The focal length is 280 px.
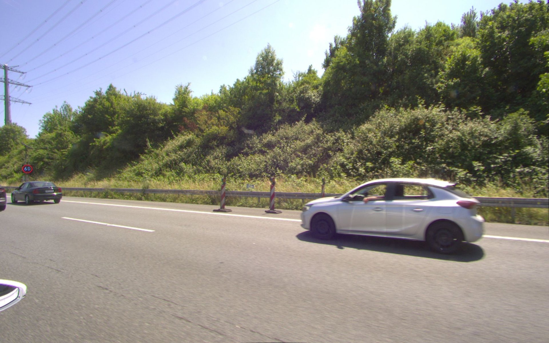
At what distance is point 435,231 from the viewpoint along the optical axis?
5.52 m

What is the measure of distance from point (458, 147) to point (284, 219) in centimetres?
944

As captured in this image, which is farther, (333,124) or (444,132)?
(333,124)

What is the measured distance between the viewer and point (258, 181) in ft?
53.9

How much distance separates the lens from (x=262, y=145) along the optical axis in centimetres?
2325

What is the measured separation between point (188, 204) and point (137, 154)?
75.1 feet

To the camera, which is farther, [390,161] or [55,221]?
[390,161]

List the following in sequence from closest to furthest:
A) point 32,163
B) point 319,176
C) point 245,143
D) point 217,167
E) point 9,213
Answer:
point 9,213 < point 319,176 < point 217,167 < point 245,143 < point 32,163

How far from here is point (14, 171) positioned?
45702mm

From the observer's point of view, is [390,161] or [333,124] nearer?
[390,161]

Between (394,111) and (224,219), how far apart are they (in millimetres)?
11550

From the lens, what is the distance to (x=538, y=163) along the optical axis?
11.8 metres

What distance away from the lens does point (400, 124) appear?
16.3 meters

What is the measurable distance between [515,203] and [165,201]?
58.6 feet

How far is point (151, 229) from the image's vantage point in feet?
26.9

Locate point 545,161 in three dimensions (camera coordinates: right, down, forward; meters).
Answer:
(11.31, -0.60, 11.74)

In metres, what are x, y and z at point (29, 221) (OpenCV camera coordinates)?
(-8.74, 1.52, 10.01)

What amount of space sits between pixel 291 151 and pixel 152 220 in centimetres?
1265

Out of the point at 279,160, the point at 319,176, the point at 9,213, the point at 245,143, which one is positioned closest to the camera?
the point at 9,213

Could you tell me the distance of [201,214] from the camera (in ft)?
38.3

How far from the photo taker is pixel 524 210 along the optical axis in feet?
31.3

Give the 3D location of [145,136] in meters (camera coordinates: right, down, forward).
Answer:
(-15.12, -4.54, 32.82)

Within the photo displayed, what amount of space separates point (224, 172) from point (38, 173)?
1502 inches
